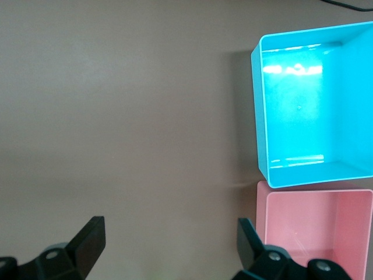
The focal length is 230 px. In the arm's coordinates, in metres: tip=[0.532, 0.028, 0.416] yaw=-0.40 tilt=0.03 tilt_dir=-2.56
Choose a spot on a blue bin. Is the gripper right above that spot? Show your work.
Blue bin: pixel (260, 116)
Going straight down, the gripper lands at: (184, 141)
Offset right in the image ≈ 0.172 m
Offset up in the image ≈ 0.064 m
Image right, in the arm's axes = (cos(yaw), sin(yaw)) = (cos(-0.40), sin(-0.40)) = (0.921, -0.389)
Image up, in the arm's axes = (-sin(yaw), cos(yaw)) = (0.389, 0.921)
Move = offset right * image right + offset up * image up = 0.172 * (0.921, -0.389) + 0.064 * (0.389, 0.921) = (0.183, -0.008) m
New position = tip + move = (0.532, 0.028) + (0.183, -0.008) = (0.715, 0.020) m
Length of the move = sqrt(0.183^2 + (-0.008)^2) = 0.183 m
Lined up (within 0.02 m)? 0.183 >= 0.02, so no
